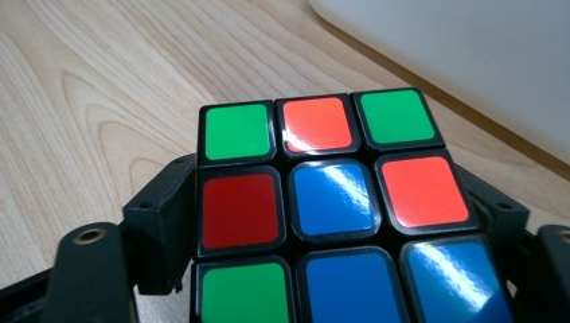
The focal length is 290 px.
The cube is at a depth of 5.6 cm.
The breadth of the cube is about 1.7 cm.
